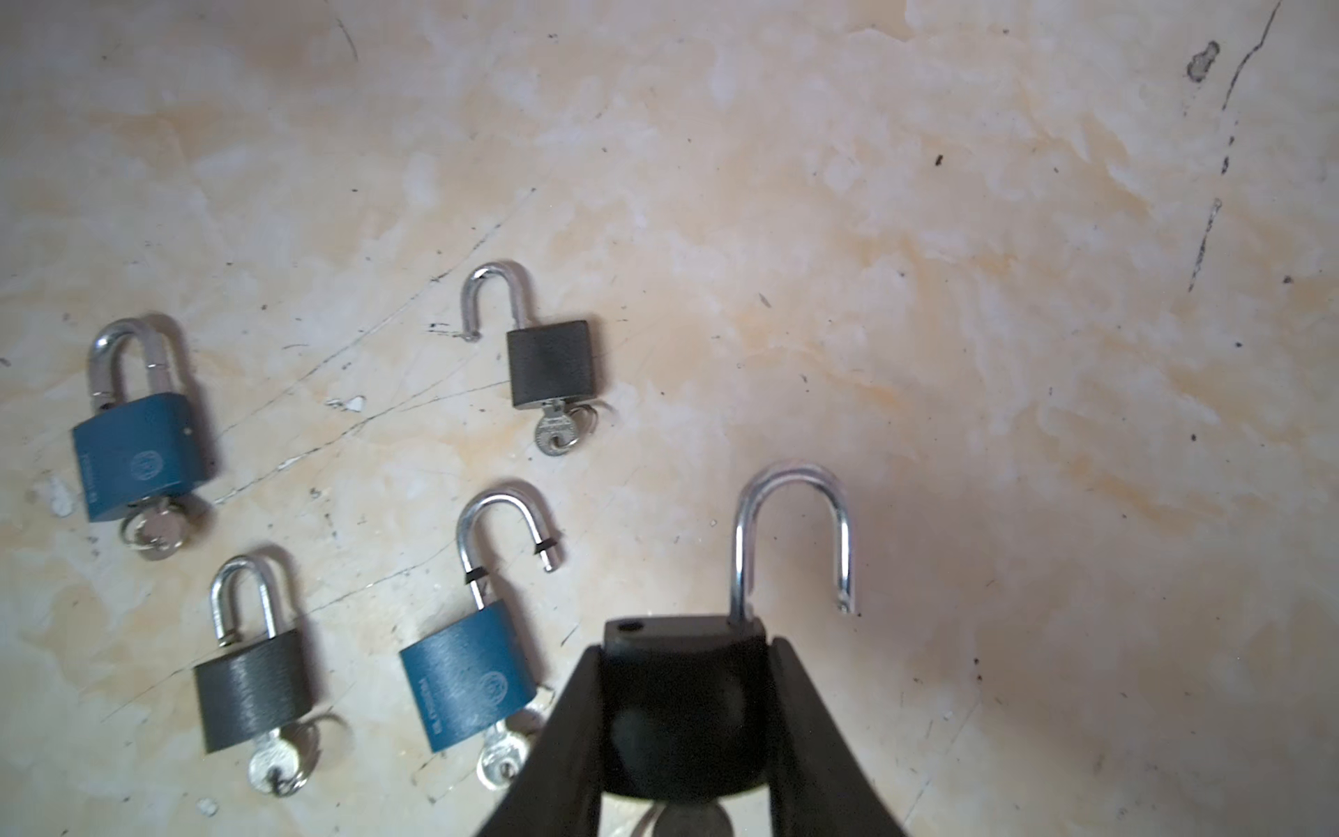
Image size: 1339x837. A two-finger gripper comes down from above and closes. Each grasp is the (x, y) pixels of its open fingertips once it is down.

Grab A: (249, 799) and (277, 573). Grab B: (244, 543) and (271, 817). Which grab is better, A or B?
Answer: B

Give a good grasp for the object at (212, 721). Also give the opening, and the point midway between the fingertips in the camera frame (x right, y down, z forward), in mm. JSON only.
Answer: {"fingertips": [[186, 695], [340, 660]], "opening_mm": 56, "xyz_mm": [-151, 92, 171]}

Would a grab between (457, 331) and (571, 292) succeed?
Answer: No

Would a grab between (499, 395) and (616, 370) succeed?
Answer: Yes

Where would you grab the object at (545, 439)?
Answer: [[490, 404], [626, 381]]

